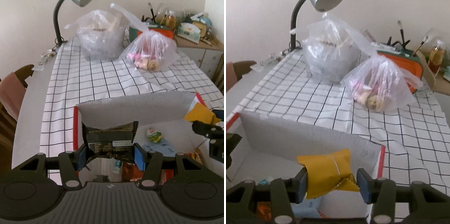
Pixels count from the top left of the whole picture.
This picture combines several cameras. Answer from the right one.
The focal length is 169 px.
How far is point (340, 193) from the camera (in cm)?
30.0
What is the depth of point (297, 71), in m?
0.64
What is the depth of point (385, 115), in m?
0.47
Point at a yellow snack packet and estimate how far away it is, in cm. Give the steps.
Pixel: (329, 174)
Edges: (324, 154), (330, 191)
Span in the image = √((330 − 324)² + (191 − 154)²) = 37 px
Physical span ≈ 3.2 cm
Depth = focal length × physical span ÷ span in the image = 169 × 3.2 ÷ 37 = 14.6 cm
